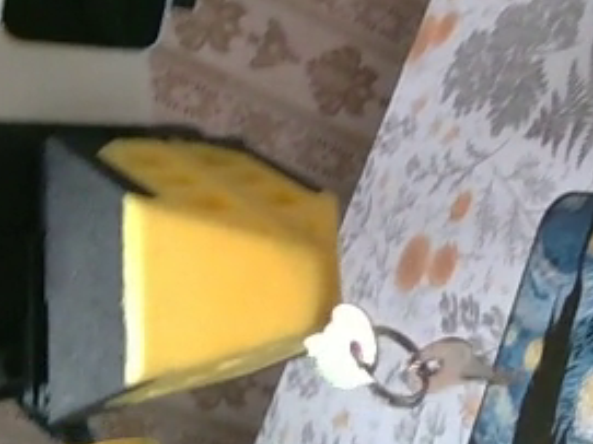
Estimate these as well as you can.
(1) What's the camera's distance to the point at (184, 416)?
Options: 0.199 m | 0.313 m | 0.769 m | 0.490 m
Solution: 0.769 m
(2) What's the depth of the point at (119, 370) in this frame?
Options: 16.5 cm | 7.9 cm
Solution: 16.5 cm
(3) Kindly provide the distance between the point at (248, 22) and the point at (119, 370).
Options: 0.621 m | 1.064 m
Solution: 0.621 m
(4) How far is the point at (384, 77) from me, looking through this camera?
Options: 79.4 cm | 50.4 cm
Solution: 79.4 cm
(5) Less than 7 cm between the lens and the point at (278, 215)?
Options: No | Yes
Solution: No
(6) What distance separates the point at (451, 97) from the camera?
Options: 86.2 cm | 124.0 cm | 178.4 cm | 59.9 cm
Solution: 59.9 cm
